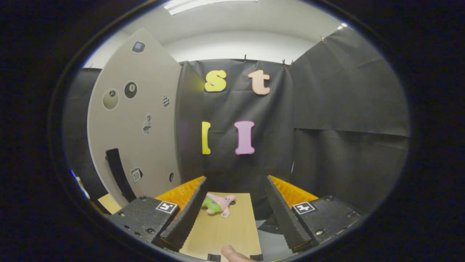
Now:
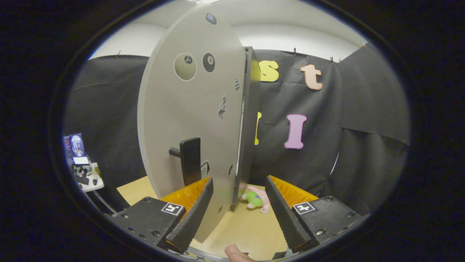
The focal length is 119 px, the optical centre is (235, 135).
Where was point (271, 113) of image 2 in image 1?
[219, 122]
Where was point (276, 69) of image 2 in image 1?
[224, 78]
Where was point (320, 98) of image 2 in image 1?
[268, 102]
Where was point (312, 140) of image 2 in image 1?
[265, 144]
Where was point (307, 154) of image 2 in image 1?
[261, 158]
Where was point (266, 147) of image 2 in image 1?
[218, 155]
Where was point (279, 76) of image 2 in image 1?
[227, 84]
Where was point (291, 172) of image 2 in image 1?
[248, 177]
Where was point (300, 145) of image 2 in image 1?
[252, 150]
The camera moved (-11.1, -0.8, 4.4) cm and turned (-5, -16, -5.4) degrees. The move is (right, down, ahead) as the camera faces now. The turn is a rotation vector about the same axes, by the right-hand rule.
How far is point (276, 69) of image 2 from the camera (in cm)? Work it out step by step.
Match in image 1: (224, 78)
Lens distortion: too large to triangulate
Depth ≈ 68.8 cm
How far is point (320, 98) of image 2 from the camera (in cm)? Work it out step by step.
Match in image 1: (268, 102)
Lens distortion: too large to triangulate
Depth ≈ 61.1 cm
